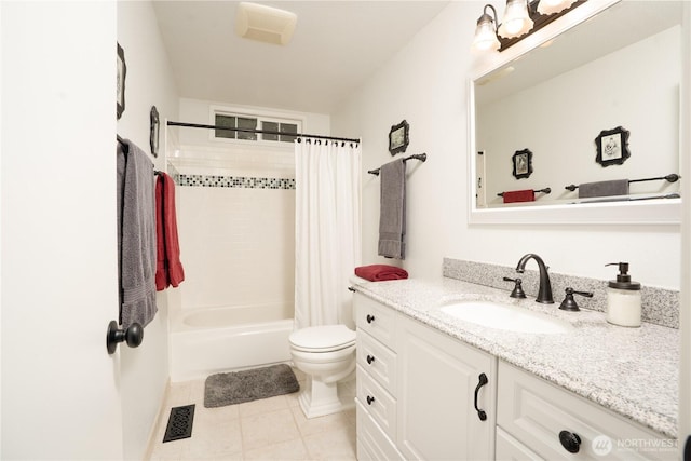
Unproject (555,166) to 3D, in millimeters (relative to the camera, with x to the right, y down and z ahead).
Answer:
(828, -251, 1236)

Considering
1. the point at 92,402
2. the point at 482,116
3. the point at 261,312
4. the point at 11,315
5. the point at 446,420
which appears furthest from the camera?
the point at 261,312

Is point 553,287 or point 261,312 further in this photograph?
point 261,312

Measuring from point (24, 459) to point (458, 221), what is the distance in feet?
5.54

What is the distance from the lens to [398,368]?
1.19 m

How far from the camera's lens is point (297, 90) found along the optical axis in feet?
9.33

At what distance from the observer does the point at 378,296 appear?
1.31m

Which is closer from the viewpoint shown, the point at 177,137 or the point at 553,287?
the point at 553,287

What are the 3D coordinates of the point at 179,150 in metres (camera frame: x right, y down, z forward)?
(-1.56, -0.75, 2.95)

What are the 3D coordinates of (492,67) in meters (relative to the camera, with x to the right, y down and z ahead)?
(0.69, -0.77, 1.47)

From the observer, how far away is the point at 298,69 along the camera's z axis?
2.46 meters

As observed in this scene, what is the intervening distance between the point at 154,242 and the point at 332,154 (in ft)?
4.82

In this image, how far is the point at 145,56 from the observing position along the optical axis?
1608mm

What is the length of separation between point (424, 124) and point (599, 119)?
0.98m

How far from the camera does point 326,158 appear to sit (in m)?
2.49

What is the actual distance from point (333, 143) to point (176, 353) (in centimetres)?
201

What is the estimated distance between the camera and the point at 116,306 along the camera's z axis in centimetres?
75

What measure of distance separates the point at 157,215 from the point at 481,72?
6.03ft

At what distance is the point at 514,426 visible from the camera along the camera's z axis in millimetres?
725

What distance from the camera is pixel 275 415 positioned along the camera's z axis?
1952mm

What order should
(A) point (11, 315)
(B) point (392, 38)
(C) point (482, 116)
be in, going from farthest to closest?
(B) point (392, 38)
(C) point (482, 116)
(A) point (11, 315)

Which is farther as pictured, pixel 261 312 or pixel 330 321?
pixel 261 312

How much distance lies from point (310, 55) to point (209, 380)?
250 centimetres
